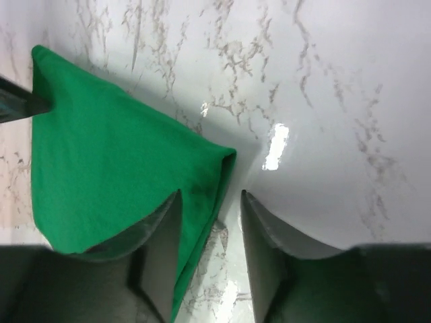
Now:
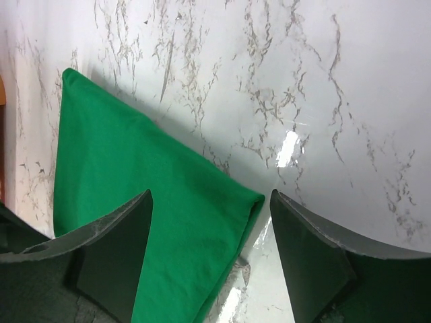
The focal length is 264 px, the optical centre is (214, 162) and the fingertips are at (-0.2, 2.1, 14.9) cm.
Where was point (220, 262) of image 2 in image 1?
[196, 225]
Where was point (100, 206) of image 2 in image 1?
[76, 185]
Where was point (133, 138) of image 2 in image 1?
[103, 106]
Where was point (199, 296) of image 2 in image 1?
[177, 262]
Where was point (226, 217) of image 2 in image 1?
[199, 175]
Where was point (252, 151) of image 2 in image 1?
[223, 108]
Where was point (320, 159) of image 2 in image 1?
[289, 107]
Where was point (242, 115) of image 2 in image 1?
[212, 73]
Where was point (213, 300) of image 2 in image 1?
[192, 269]
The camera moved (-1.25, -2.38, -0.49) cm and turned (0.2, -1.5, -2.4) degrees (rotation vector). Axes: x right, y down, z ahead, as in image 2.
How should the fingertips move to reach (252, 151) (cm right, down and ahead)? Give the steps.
Match in image 1: (223, 108)
Lens distortion: small
Without the rotation = (223, 108) rotated by (-0.2, 1.5, 2.4) degrees = (232, 109)
Disparity in y = 109 − 151 = -42 px
Pixels from centre = 109 − 162 = -53 px
Depth = (focal length × move down − pixels from centre × move ahead) / disparity = (264 × (-2.38) − (-53) × (-0.49)) / (-42) = (-628.32 − 25.97) / (-42) = -654.29 / (-42) = 15.6 cm
Right of the camera = (x − centre x) × depth / focal length = (252 − 214) × 15.6 / 264 = 2.2 cm
Down from the camera = (y − centre y) × depth / focal length = (151 − 162) × 15.6 / 264 = -0.7 cm
From the fingertips = (right, down, depth) − fingertips = (2.2, -0.7, 15.6) − (-0.2, 2.1, 14.9) = (2.4, -2.8, 0.7) cm
Would closing now pinch that exact spot? no
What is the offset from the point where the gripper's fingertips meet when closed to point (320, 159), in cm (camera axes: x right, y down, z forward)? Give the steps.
Match in image 1: (289, 107)
Lens distortion: small
Without the rotation = (289, 107) rotated by (-0.2, 1.5, 2.4) degrees = (299, 111)
Disparity in y = 111 − 159 = -48 px
Pixels from centre = 111 − 162 = -51 px
Depth = (focal length × move down − pixels from centre × move ahead) / disparity = (264 × (-2.38) − (-51) × (-0.49)) / (-48) = (-628.32 − 24.99) / (-48) = -653.31 / (-48) = 13.6 cm
Right of the camera = (x − centre x) × depth / focal length = (320 − 214) × 13.6 / 264 = 5.5 cm
Down from the camera = (y − centre y) × depth / focal length = (159 − 162) × 13.6 / 264 = -0.2 cm
From the fingertips = (right, down, depth) − fingertips = (5.5, -0.2, 13.6) − (-0.2, 2.1, 14.9) = (5.7, -2.3, -1.3) cm
Would closing now pinch that exact spot? no
